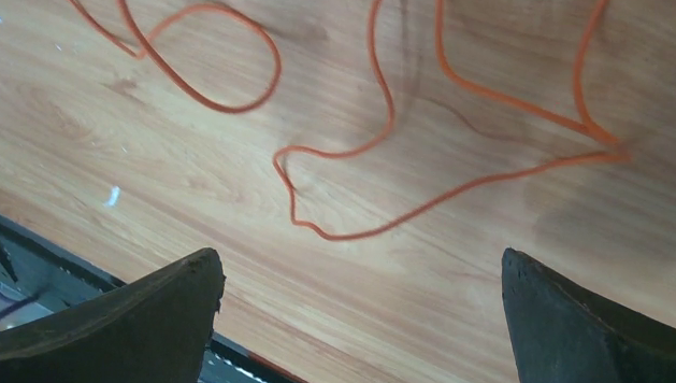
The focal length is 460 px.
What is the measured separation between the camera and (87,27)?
20.0 cm

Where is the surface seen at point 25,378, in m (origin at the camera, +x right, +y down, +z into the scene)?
(-0.045, 0.027, 0.070)

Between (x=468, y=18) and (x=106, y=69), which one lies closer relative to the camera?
(x=468, y=18)

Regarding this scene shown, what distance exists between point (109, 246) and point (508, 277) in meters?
0.302

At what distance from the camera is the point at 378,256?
0.201 metres

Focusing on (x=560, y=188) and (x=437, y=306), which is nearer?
(x=560, y=188)

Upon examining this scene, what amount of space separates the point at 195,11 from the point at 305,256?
4.67 inches

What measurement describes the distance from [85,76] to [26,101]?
2.71 inches

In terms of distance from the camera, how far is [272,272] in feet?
0.835

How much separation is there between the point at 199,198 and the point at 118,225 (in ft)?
0.334

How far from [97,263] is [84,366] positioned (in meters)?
0.328

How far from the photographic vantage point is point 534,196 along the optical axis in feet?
0.471

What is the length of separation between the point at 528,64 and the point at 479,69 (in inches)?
0.52

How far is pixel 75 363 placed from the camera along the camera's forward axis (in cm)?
8.1

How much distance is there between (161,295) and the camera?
11.1 centimetres

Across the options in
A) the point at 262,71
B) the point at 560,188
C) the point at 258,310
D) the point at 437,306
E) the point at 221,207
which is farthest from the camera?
the point at 258,310

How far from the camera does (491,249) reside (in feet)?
0.544

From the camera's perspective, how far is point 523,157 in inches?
5.38

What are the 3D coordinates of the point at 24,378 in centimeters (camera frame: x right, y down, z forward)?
(-4.6, 2.7, 7.0)

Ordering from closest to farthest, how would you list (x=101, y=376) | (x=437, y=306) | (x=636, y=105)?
(x=101, y=376)
(x=636, y=105)
(x=437, y=306)

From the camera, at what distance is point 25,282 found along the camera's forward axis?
495 mm

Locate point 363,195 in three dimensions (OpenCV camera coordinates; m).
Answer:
(0.011, 0.002, 0.182)

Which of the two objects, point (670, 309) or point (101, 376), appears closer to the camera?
point (101, 376)
